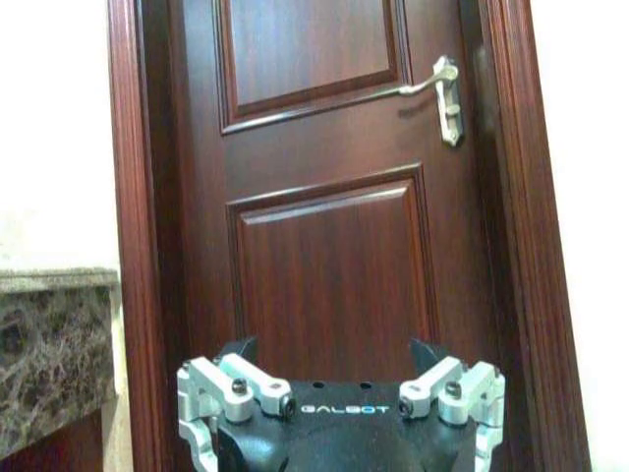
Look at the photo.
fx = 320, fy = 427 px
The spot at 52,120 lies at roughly 71.9 centimetres from the camera.
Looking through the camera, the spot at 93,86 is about 70.9 centimetres away.
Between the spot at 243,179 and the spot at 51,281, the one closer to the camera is the spot at 51,281.
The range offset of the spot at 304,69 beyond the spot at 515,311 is 17.9 centimetres.
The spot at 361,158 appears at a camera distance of 71.7 centimetres.
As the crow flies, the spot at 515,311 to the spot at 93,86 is 94.4 centimetres.
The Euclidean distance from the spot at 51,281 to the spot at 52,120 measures 37.4 centimetres.
